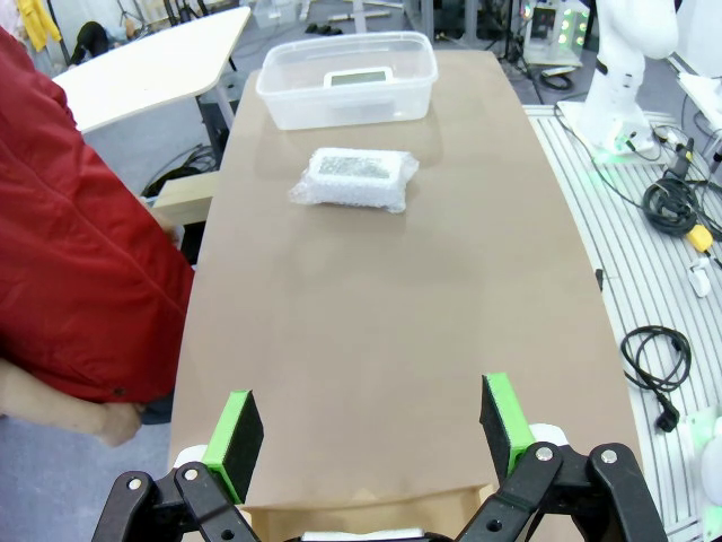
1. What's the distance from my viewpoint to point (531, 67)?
In this image, the depth of point (531, 67) is roughly 2366 mm.
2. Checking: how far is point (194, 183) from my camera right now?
The camera sees point (194, 183) at a depth of 1671 mm.
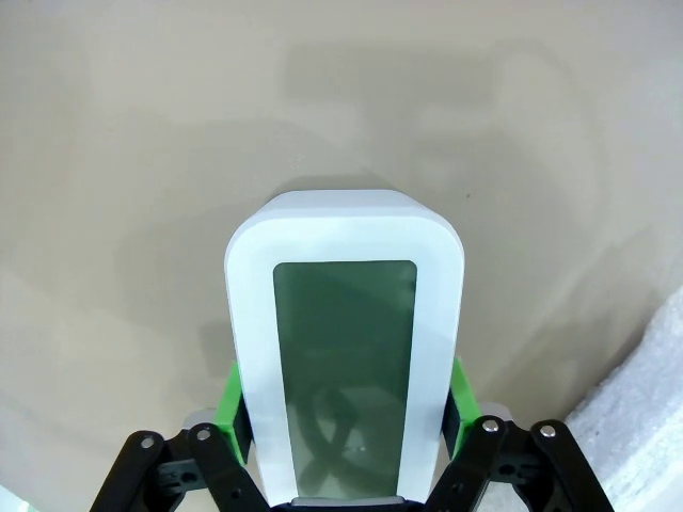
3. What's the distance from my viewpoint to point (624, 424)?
In this image, the depth of point (624, 424) is roughly 144 mm.
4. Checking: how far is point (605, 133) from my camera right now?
The camera sees point (605, 133) at a depth of 136 mm.
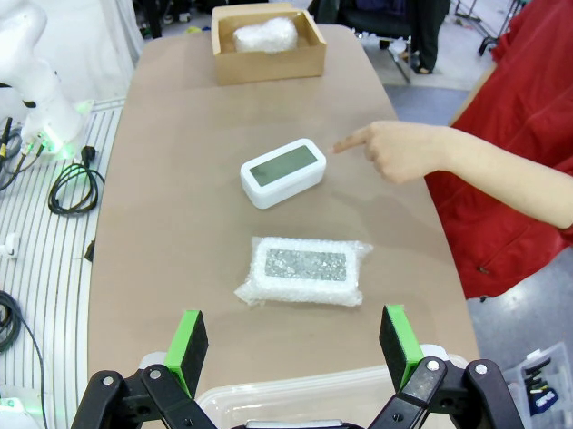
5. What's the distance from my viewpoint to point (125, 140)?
In this image, the depth of point (125, 140) is roughly 615 mm.
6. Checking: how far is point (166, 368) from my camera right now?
The camera sees point (166, 368) at a depth of 96 mm.
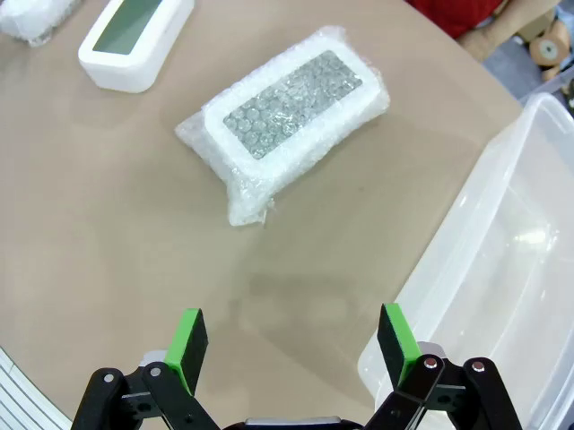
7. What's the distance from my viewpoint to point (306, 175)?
In this image, the depth of point (306, 175) is roughly 279 mm.
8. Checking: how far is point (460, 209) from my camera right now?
The camera sees point (460, 209) at a depth of 267 mm.
